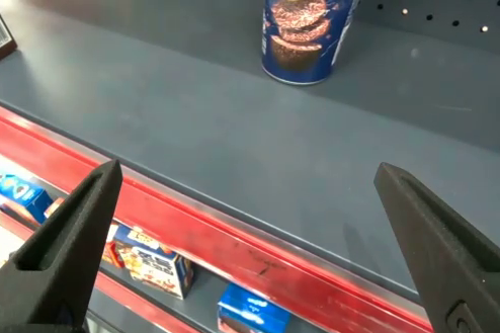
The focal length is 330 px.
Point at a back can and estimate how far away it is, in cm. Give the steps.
Position in the image: (306, 24)
Edges: (262, 42), (341, 42)
Apparent span = 341 - 262 = 79 px
True span ≈ 6.2 cm
Depth = focal length × true span / apparent span = 330 × 6.2 / 79 = 25.9 cm
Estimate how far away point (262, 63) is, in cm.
29.0
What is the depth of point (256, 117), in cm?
25.2
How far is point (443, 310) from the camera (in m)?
0.09
